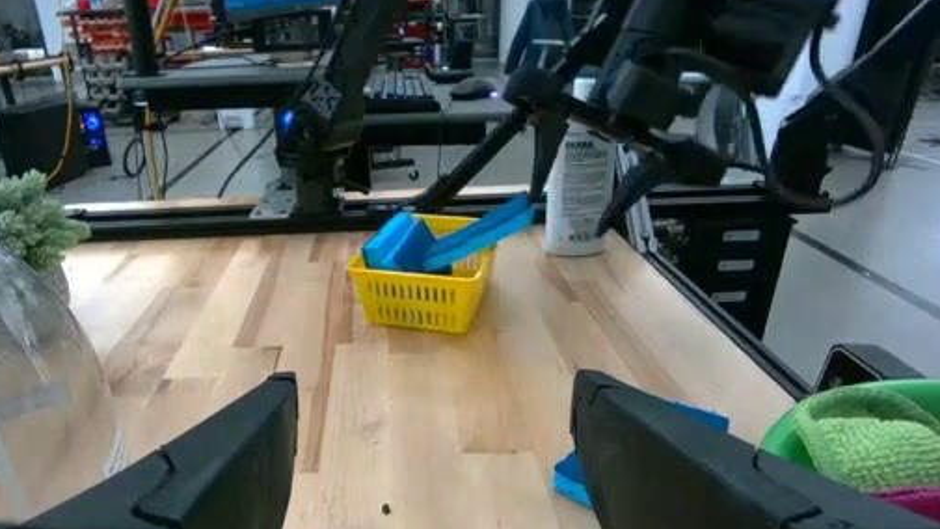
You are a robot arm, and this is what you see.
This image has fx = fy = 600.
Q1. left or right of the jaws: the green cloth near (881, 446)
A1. Right

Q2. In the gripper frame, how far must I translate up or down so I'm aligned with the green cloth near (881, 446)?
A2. Down 3 cm

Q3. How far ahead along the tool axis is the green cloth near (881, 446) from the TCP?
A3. 3 cm

